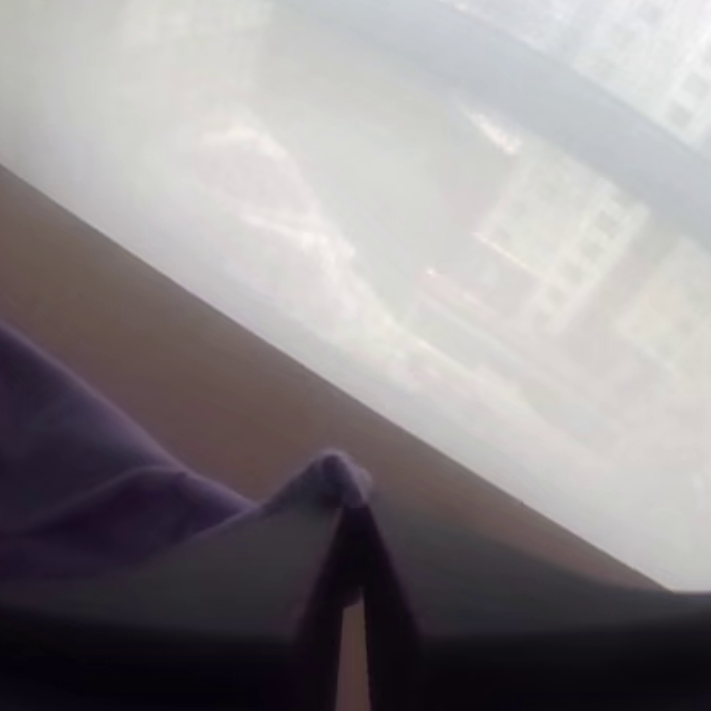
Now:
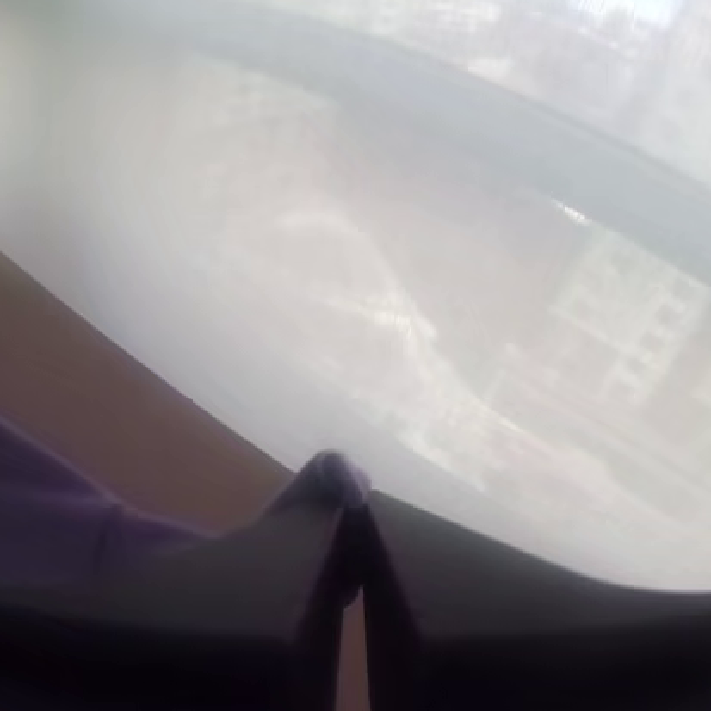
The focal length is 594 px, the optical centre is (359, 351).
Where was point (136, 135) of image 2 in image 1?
[91, 34]
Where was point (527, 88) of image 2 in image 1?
[466, 1]
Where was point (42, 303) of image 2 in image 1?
[6, 182]
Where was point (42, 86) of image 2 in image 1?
out of view
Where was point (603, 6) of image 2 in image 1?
out of view
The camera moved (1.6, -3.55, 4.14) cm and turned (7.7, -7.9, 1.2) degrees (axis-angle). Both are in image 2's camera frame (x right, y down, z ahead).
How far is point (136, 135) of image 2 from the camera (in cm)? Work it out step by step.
Same point in image 1: (91, 34)
Lens distortion: too large to triangulate
Depth ≈ 58.9 cm
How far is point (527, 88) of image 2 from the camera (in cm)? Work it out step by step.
Same point in image 1: (466, 1)
Lens distortion: too large to triangulate
Depth ≈ 37.0 cm
